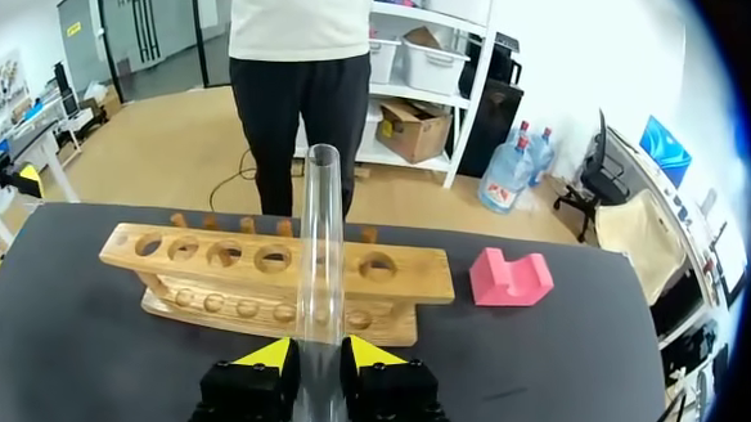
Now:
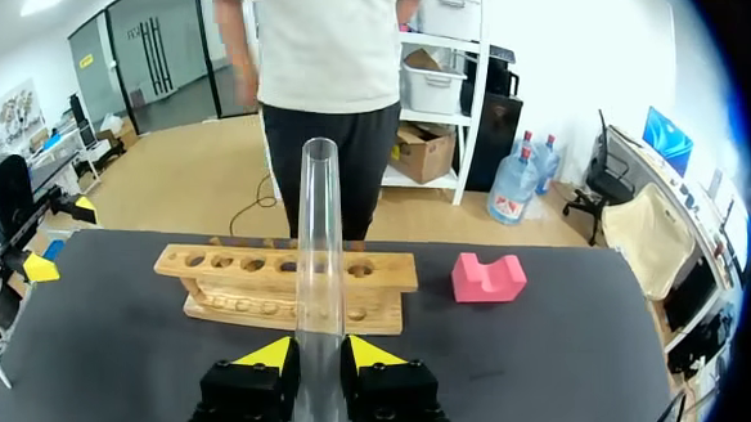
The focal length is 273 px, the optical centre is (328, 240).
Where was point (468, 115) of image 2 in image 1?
[467, 98]
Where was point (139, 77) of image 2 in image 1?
[126, 45]
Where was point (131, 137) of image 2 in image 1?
[115, 105]
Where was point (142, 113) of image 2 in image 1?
[127, 82]
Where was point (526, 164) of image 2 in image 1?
[522, 153]
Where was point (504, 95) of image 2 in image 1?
[505, 83]
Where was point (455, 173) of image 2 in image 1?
[448, 155]
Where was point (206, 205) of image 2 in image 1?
[186, 176]
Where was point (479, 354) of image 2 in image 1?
[499, 369]
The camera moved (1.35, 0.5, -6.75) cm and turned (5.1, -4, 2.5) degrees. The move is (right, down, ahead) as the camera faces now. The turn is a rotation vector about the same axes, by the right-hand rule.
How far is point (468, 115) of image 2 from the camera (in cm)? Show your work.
Match in image 1: (467, 98)
Lens distortion: too large to triangulate
Estimated depth ≈ 122.3 cm
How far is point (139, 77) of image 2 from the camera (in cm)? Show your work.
Match in image 1: (126, 45)
Lens distortion: too large to triangulate
Estimated depth ≈ 259.9 cm
